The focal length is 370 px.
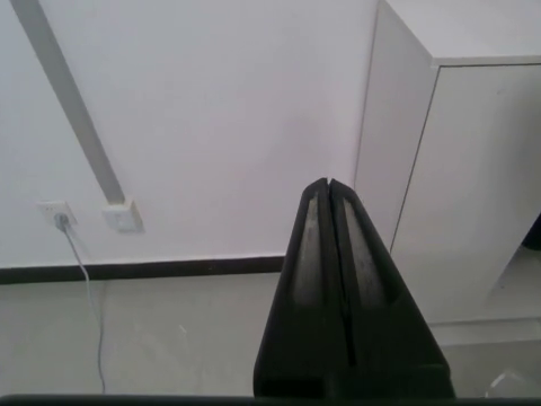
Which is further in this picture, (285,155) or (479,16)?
(285,155)

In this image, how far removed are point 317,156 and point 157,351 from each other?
2.057 ft

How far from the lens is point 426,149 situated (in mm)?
427

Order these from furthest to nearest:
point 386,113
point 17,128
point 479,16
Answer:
point 17,128
point 386,113
point 479,16

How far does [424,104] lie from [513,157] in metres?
0.15

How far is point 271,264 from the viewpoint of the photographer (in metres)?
1.04

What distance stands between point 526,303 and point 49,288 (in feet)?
4.09

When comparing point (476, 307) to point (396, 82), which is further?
point (476, 307)

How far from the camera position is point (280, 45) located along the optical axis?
61.3 cm

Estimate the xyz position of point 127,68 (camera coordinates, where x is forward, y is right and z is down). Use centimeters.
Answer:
(64.0, -23.8, -22.6)

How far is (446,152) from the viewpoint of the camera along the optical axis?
0.43 meters

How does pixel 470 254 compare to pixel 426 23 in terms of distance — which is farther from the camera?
pixel 470 254

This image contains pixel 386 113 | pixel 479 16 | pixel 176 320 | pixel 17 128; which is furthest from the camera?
pixel 176 320

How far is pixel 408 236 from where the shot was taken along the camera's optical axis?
546 millimetres

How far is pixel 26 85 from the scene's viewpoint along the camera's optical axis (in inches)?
26.14

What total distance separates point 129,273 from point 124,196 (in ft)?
0.99

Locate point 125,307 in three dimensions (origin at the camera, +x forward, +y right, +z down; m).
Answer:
(1.021, -0.389, 0.282)

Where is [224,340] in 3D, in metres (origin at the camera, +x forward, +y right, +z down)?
(0.944, -0.115, 0.349)

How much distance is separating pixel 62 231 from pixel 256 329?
1.760ft

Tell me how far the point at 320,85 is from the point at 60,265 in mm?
859

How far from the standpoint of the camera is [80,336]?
98.0 cm

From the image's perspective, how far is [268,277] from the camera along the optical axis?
1044 millimetres

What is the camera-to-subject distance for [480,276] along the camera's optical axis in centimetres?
66.5
